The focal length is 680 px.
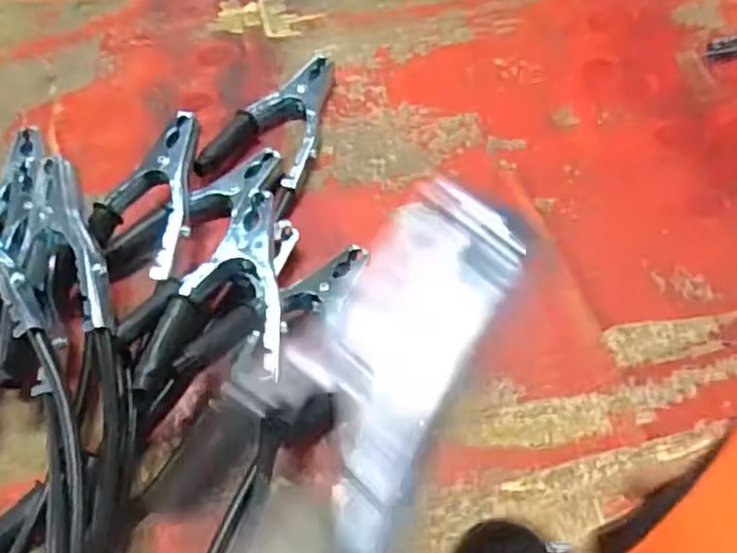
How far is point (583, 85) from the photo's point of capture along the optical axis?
1.865ft

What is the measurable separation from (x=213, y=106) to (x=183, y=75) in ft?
0.177

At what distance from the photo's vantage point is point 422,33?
0.608 meters

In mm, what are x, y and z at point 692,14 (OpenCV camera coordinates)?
(291, -236, 611)

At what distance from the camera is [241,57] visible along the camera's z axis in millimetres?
607

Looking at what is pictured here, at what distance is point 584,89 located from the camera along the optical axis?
1.861ft

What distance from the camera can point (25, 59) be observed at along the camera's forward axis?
62.4cm

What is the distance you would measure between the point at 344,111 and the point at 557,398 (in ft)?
0.947

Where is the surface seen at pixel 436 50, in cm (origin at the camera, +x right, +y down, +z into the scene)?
(6.0, -19.9, 59.7)

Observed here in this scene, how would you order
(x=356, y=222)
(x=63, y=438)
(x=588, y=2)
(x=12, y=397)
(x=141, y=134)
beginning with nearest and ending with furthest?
1. (x=63, y=438)
2. (x=12, y=397)
3. (x=356, y=222)
4. (x=141, y=134)
5. (x=588, y=2)

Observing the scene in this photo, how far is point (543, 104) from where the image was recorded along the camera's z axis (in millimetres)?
555

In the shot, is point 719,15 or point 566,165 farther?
point 719,15

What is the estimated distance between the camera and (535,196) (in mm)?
510

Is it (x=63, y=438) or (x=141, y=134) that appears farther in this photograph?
(x=141, y=134)

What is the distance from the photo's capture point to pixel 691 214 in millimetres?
498

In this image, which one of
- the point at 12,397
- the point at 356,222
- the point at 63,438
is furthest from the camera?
the point at 356,222

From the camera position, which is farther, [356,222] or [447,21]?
[447,21]

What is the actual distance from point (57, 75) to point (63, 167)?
0.212 meters

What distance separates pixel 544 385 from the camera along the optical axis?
16.92 inches

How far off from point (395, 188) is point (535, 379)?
0.180 meters

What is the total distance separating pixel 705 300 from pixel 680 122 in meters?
0.168

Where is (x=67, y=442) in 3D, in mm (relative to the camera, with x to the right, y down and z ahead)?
(-157, 87, 355)

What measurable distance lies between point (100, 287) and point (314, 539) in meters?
0.291
